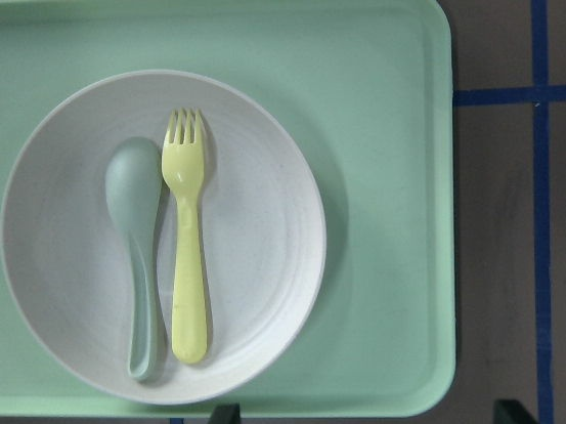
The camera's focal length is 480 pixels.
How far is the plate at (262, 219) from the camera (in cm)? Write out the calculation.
Actual size ≈ 20.1 cm
Edges: (164, 71), (164, 404)
Apparent size = 404 - 71 = 333 px
Depth = focal length * actual size / apparent size = 480 * 20.1 / 333 = 29.0 cm
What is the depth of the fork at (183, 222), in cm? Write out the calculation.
Actual size ≈ 16.0 cm
Edges: (182, 109), (186, 363)
Apparent size = sqrt((186 - 182)^2 + (363 - 109)^2) = 254 px
Depth = focal length * actual size / apparent size = 480 * 16.0 / 254 = 30.2 cm
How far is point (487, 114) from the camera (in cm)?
30.0
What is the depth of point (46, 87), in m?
0.308
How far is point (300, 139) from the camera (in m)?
0.304
